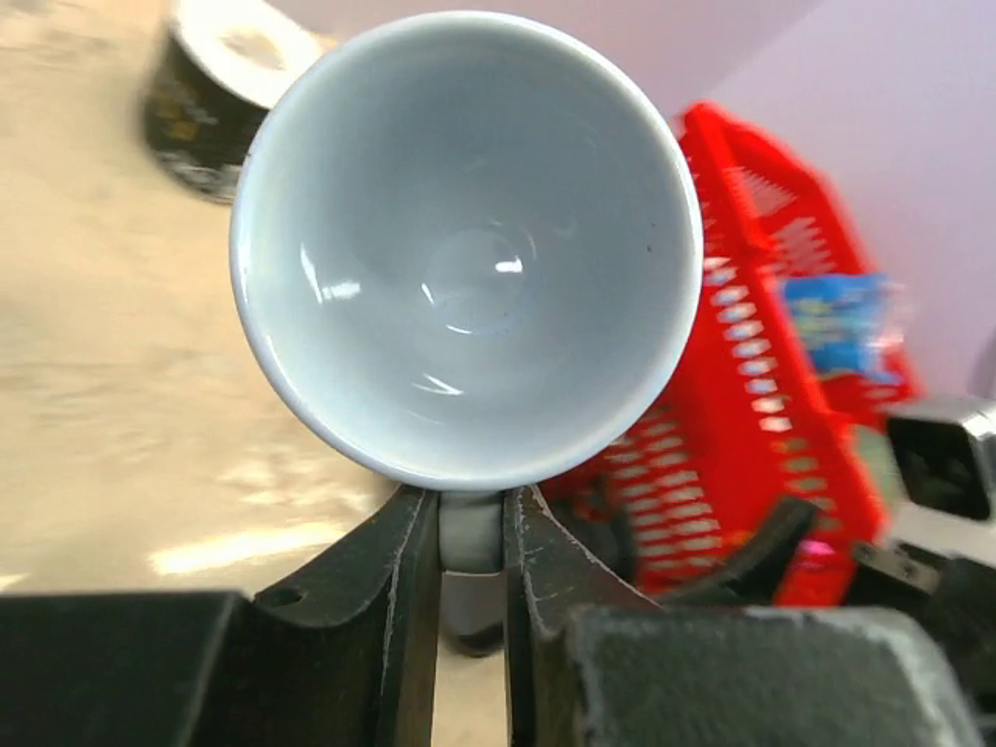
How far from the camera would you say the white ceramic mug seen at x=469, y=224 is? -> 14.9 cm.
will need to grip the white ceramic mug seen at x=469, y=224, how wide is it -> 8.8 cm.
